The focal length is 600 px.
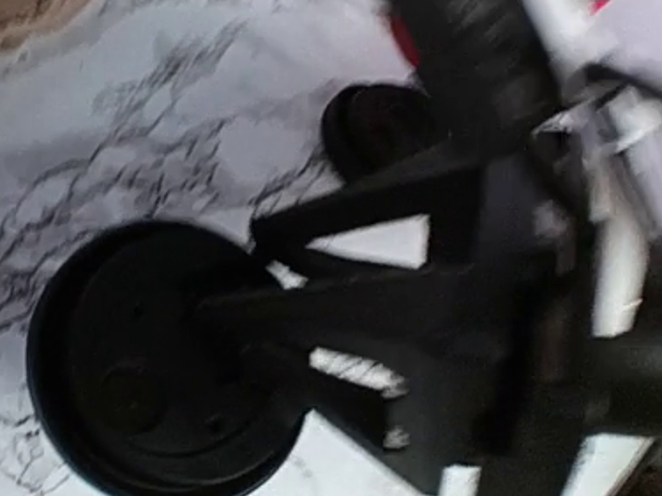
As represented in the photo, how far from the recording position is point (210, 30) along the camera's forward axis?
357mm

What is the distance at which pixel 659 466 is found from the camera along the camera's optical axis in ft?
1.534

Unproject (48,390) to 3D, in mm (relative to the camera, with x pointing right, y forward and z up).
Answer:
(-74, 142, -38)

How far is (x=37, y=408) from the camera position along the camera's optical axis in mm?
141

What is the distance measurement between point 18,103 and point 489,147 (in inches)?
10.16

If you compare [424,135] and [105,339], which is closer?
[105,339]

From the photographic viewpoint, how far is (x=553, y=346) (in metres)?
0.109

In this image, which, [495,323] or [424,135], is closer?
[495,323]

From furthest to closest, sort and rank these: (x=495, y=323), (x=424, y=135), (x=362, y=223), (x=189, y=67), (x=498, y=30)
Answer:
(x=424, y=135)
(x=189, y=67)
(x=362, y=223)
(x=495, y=323)
(x=498, y=30)

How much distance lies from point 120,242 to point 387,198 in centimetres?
7.8

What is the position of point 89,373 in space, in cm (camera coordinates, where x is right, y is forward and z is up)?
(-6.1, 14.2, -3.3)

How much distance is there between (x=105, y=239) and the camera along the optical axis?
161 millimetres

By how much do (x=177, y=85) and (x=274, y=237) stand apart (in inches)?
7.18

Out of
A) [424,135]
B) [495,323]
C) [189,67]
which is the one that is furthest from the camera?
[424,135]

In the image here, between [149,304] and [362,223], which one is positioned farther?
[362,223]

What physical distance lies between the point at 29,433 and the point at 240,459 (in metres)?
0.126

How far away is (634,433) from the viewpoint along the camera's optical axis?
127mm

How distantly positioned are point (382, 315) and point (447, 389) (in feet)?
0.068

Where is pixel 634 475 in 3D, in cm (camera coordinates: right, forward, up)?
(26.7, 45.5, -20.2)

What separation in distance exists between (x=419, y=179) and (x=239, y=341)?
6.7cm

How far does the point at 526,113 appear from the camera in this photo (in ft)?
0.318

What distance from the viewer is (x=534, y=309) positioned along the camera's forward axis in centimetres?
11.6

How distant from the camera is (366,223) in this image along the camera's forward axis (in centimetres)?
17.8
